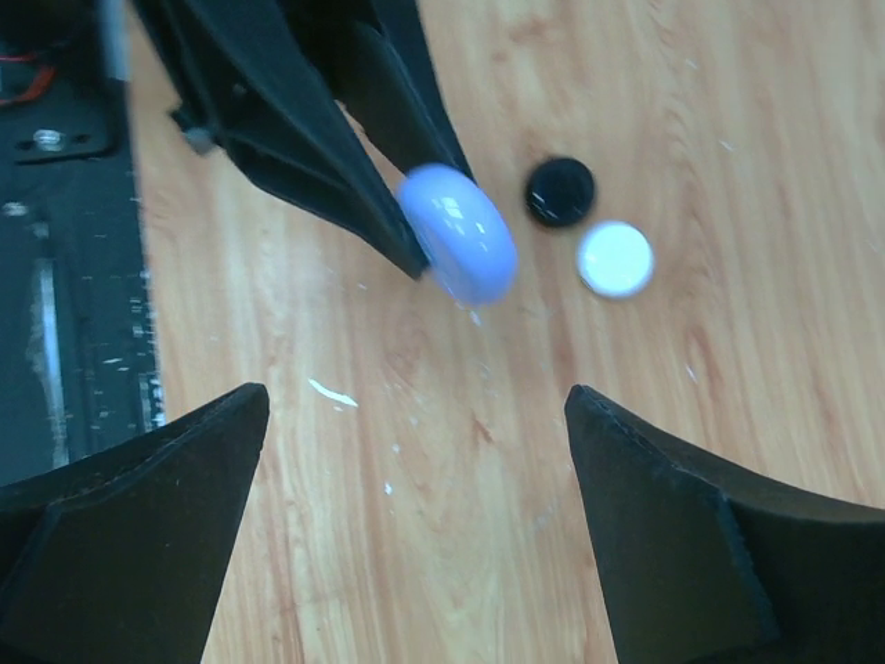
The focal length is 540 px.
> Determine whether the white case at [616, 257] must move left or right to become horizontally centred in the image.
Left
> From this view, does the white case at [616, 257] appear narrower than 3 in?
Yes
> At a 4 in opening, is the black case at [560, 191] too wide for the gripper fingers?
No
